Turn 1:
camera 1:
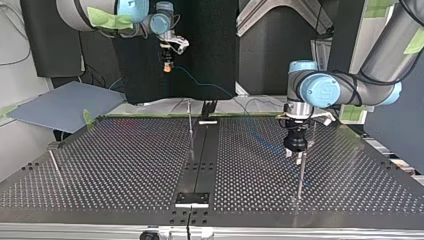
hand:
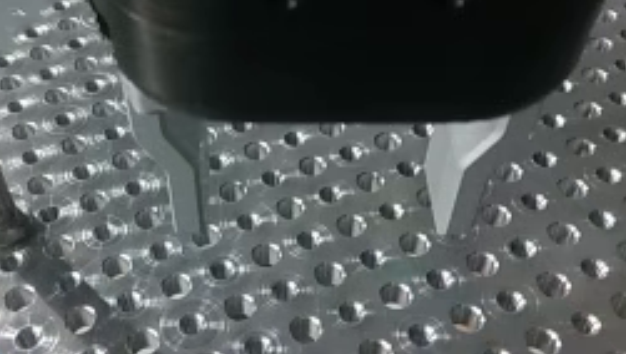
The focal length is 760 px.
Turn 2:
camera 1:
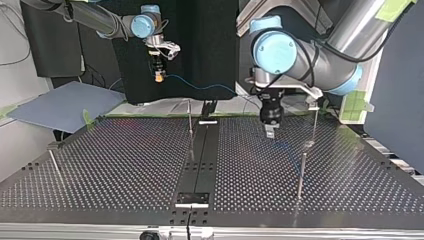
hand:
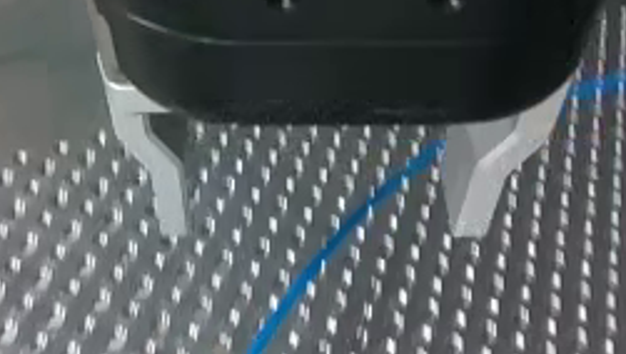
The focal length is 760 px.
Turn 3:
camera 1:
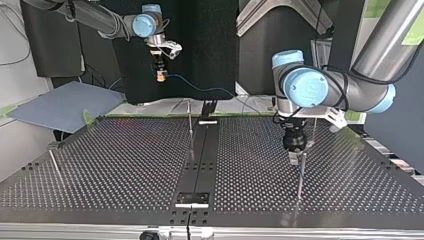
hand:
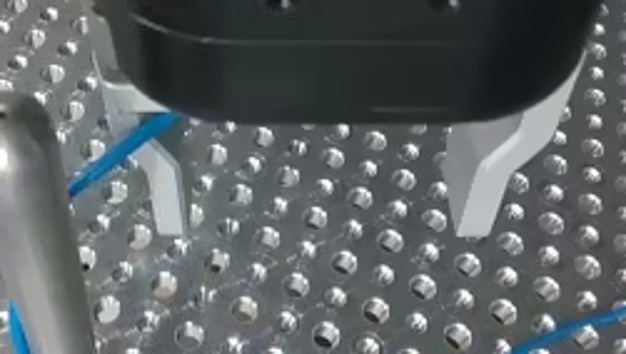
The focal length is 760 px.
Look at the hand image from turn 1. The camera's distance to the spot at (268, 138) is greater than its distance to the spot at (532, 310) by 2 inches.
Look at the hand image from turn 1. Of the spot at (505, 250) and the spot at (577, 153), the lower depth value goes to the spot at (505, 250).
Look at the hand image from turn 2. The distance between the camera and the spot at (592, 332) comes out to 15 inches.
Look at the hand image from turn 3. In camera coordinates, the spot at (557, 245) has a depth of 11 inches.
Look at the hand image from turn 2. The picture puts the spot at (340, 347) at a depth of 13 inches.
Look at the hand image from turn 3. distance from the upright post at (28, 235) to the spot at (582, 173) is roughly 10 inches
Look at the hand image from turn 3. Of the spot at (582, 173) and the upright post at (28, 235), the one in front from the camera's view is the upright post at (28, 235).
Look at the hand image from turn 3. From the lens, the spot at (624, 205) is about 12 inches away.
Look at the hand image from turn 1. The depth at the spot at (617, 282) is 9 inches.
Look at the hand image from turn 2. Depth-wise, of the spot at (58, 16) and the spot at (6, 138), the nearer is the spot at (6, 138).
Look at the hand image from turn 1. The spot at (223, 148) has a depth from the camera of 10 inches.
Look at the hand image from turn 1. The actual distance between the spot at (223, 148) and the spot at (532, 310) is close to 4 inches.
